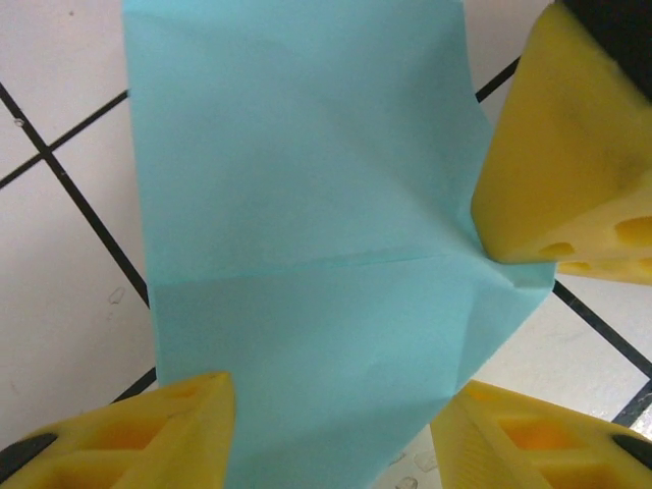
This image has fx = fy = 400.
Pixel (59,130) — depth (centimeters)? 16 centimeters
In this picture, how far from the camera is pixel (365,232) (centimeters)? 11 centimeters
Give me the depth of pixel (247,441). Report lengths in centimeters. 10 centimeters
